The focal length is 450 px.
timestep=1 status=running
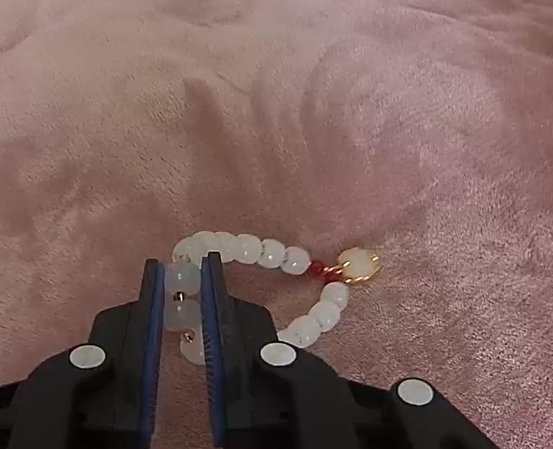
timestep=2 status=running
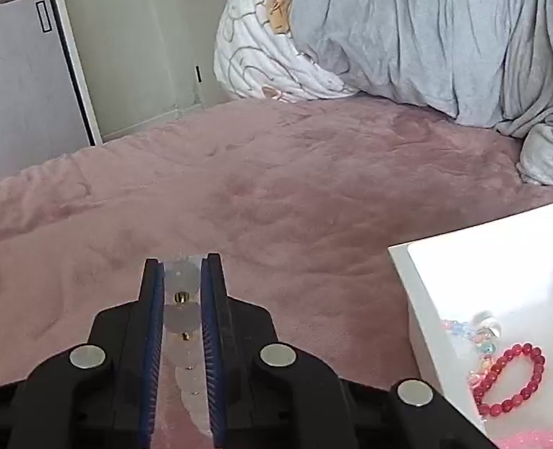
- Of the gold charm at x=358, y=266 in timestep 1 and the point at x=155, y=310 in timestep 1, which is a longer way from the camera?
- The gold charm at x=358, y=266 in timestep 1
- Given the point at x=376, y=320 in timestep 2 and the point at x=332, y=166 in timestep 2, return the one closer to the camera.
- The point at x=376, y=320 in timestep 2
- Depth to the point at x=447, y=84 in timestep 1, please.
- About 232 millimetres
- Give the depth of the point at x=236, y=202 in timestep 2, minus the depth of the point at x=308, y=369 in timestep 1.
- 570 millimetres
